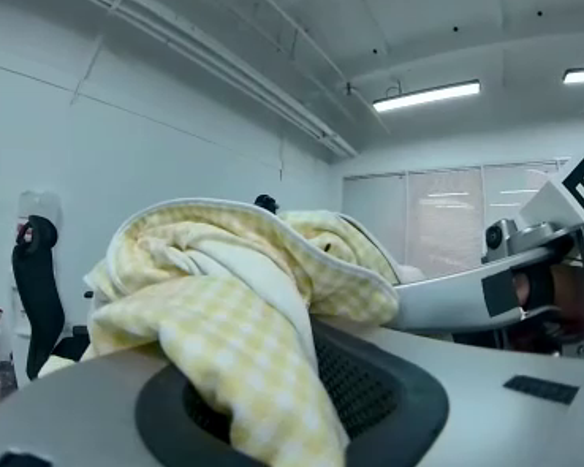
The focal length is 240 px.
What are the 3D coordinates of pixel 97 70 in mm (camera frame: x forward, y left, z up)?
(1209, 1459, 1180)

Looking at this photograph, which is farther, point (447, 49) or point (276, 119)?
point (276, 119)

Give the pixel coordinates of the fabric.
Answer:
(247,336)

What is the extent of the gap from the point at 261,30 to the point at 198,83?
0.79 metres

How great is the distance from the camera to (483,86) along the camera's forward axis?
240.1 cm

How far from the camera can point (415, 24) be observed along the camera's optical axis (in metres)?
1.86

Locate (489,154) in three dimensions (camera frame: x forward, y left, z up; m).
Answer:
(2.494, -2.560, 0.930)

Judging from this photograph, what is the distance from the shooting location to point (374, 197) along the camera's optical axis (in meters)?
3.45

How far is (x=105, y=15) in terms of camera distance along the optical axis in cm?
110.8

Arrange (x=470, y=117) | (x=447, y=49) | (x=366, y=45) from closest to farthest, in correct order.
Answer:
(x=447, y=49) < (x=366, y=45) < (x=470, y=117)

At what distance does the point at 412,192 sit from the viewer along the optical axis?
3.12 meters

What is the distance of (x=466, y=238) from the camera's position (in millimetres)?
2701

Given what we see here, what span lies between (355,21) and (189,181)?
2442mm

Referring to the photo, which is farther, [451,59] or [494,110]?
[494,110]

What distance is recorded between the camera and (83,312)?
1.35 meters

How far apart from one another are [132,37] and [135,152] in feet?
3.39

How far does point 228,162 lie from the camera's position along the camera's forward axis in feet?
7.61

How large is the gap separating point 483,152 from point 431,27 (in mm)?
1677
